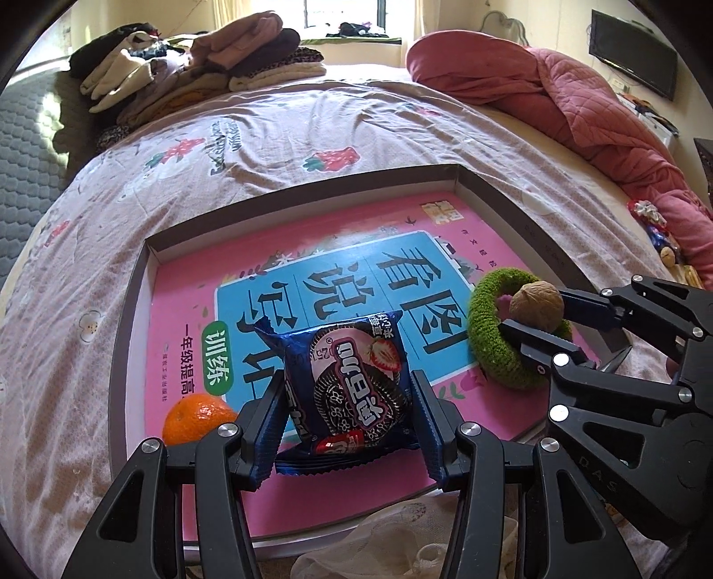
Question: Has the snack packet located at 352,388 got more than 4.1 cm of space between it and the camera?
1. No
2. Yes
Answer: 2.

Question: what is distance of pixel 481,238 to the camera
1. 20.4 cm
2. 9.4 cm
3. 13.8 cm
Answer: 1.

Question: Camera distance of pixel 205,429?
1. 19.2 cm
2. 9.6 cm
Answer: 2.

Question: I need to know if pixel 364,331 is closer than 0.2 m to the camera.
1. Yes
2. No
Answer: 1.

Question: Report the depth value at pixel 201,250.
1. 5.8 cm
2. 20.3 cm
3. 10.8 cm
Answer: 2.

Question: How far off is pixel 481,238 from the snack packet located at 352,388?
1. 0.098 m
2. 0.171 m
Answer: 2.

